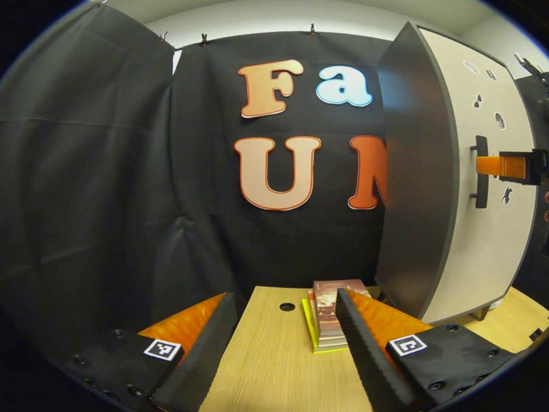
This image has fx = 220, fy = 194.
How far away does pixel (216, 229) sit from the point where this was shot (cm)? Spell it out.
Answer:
Eighty-eight centimetres.
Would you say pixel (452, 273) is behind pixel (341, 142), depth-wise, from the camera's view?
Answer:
Nope.
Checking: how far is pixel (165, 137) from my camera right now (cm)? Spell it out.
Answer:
Seventy-two centimetres.
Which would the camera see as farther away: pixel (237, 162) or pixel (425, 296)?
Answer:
Pixel (237, 162).
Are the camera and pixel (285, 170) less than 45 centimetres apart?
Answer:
Nope.
